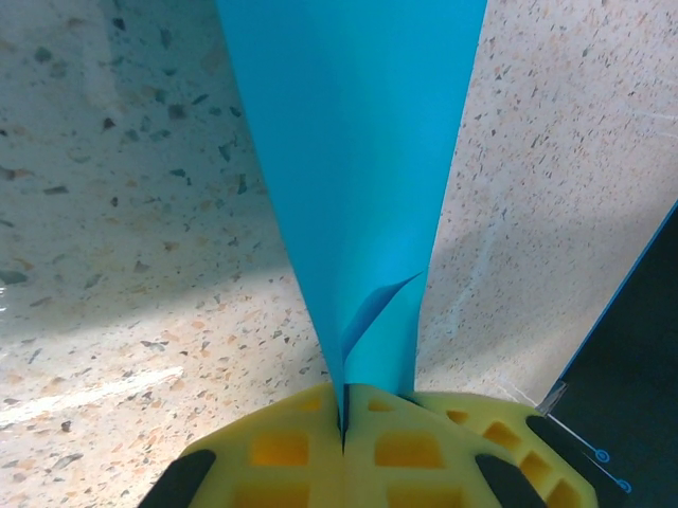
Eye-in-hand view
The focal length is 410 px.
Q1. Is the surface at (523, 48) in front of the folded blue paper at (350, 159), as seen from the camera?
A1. No

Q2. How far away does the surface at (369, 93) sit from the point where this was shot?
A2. 97 mm

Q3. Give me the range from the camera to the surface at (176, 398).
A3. 112 mm

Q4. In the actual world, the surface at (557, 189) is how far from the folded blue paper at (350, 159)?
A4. 154 mm

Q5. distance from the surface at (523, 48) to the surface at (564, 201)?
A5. 119 mm

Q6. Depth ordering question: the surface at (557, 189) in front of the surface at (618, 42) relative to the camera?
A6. No

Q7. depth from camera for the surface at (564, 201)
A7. 225 mm

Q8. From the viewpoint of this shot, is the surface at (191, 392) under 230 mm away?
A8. Yes

